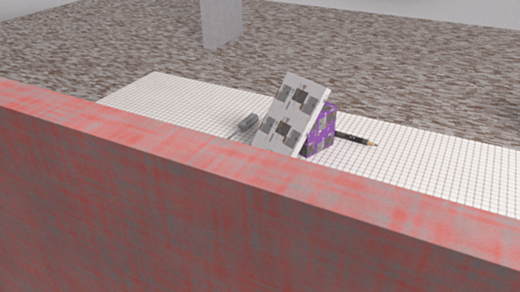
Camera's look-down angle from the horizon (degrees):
32 degrees
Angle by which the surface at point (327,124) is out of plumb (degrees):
0 degrees
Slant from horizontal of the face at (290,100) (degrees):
53 degrees
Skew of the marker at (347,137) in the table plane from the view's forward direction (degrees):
58 degrees
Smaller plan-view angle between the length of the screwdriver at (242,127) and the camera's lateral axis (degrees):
60 degrees
